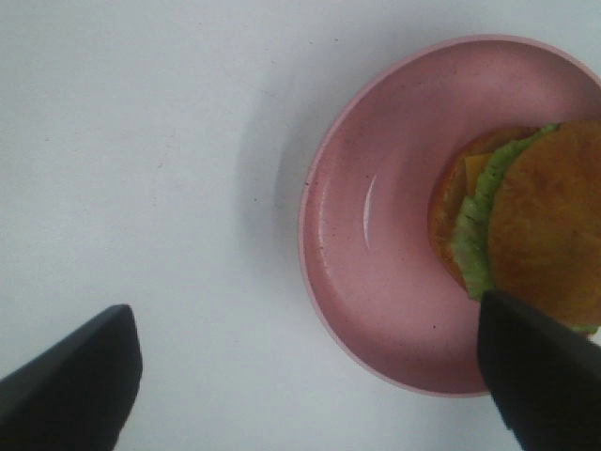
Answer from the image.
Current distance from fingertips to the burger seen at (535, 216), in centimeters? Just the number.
13.5
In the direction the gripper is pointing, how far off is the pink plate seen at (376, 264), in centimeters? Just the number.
13.4
